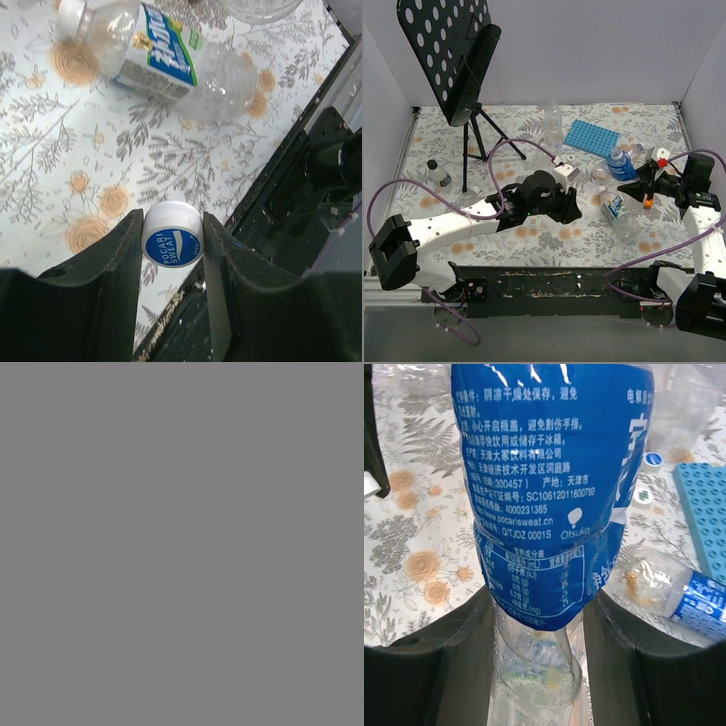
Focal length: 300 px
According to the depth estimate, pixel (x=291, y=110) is forty-one centimetres from the camera.
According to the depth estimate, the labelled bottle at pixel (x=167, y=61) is twenty-six centimetres from the camera.
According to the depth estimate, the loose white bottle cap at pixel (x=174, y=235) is thirteen centimetres from the camera.
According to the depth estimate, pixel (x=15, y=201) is twenty-five centimetres from the camera.
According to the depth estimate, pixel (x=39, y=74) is twenty-seven centimetres from the camera.
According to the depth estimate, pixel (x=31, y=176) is twenty-six centimetres from the camera.
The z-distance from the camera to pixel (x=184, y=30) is twenty-seven centimetres.
